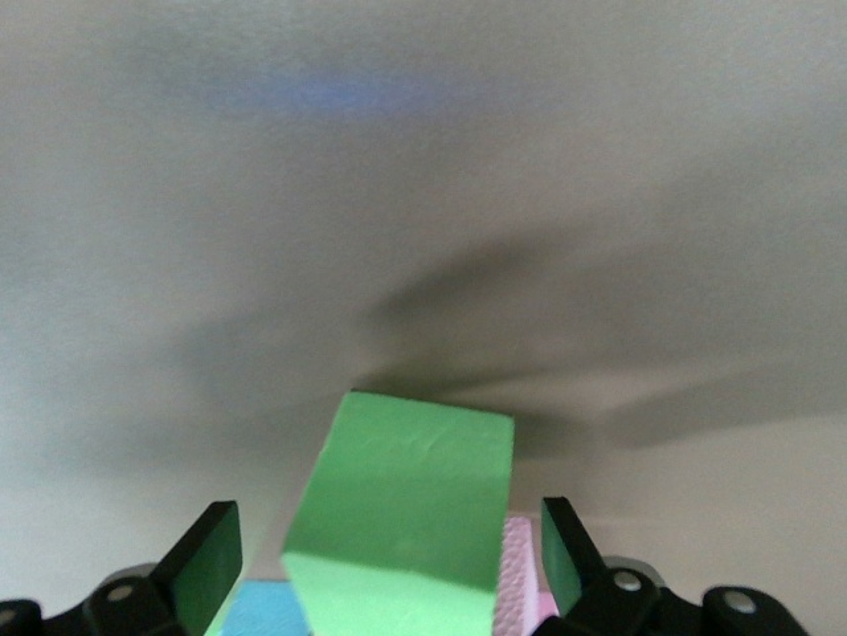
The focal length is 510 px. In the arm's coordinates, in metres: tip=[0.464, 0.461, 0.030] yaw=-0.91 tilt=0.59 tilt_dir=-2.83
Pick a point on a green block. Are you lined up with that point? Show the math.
Green block: at (392, 550)
Going straight down, the gripper lands at: (393, 506)
Gap right in the image ≈ 0.007 m
Gap up in the image ≈ 0.020 m (as if seen from straight overhead; perspective puts the point's pixel below the landing spot)
Image right, in the arm's axes = (cos(yaw), sin(yaw)) = (cos(-0.91), sin(-0.91)) = (0.614, -0.790)
Image up, in the arm's axes = (-sin(yaw), cos(yaw)) = (0.790, 0.614)
Move = gap right × image right + gap up × image up = 0.007 × (0.614, -0.790) + 0.020 × (0.790, 0.614) = (0.020, 0.007) m
New position = tip + move = (0.464, 0.461) + (0.020, 0.007) = (0.484, 0.468) m
Distance to move = √(0.020² + 0.007²) = 0.021 m
Lined up (within 0.02 m)? 0.021 ≥ 0.02, so no
